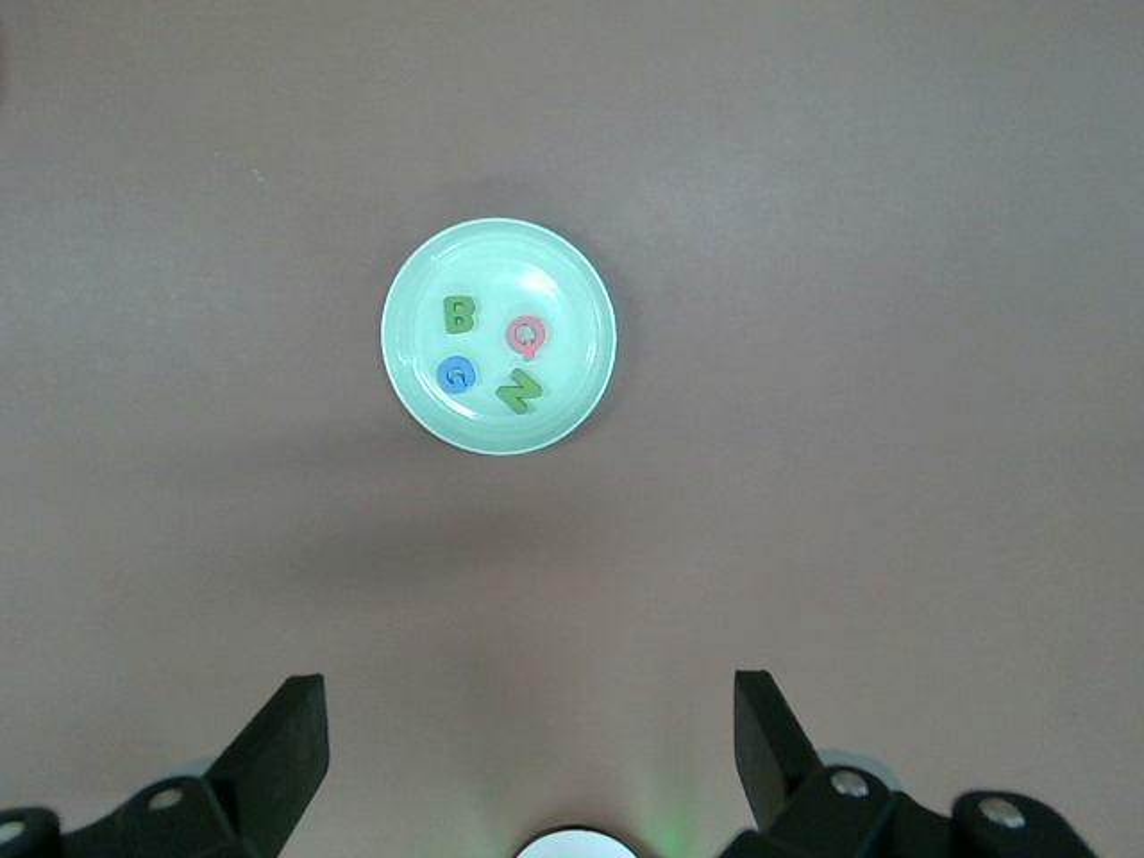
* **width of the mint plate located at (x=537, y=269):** 8 inches.
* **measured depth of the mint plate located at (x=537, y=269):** 23 inches.
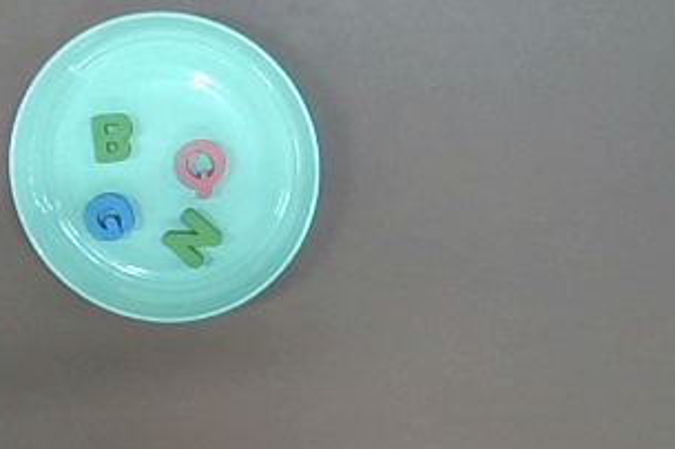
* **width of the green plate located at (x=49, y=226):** 8 inches.
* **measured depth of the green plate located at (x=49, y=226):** 22 inches.
